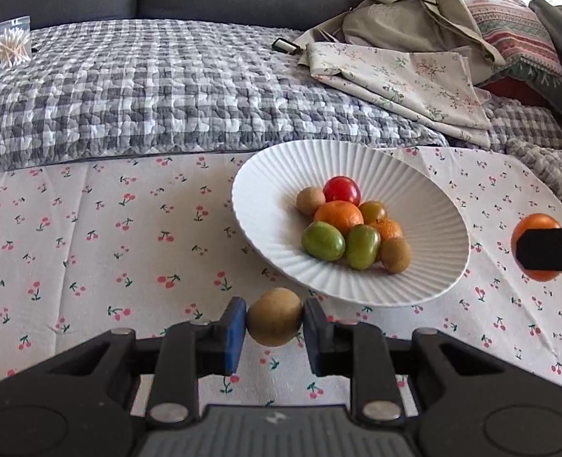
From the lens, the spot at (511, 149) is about 0.506 m away.
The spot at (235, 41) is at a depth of 0.639 m.
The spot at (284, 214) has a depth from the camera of 0.318 m.
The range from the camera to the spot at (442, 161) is 0.443 m.
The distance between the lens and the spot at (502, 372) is 0.066 m.
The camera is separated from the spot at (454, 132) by 0.484 m.
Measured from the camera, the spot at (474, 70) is 0.583 m away.
